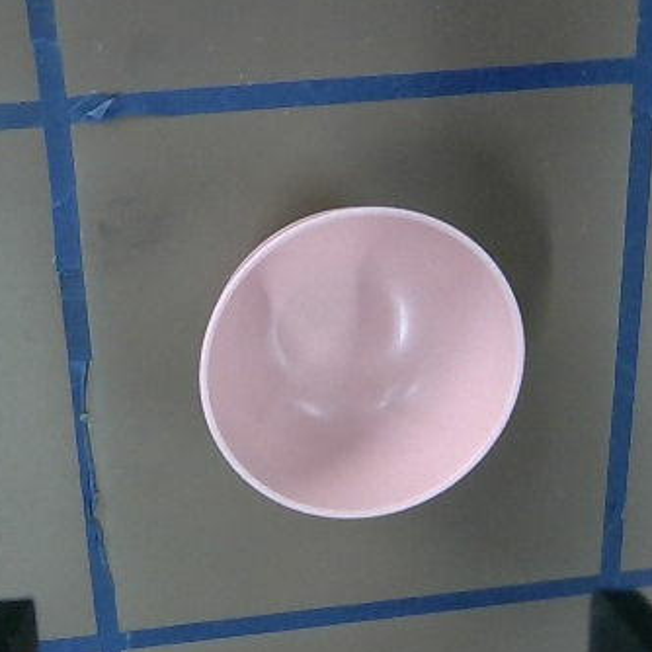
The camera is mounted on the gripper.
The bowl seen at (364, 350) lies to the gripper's right.
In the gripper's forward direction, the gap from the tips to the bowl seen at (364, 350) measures 0.219 m.
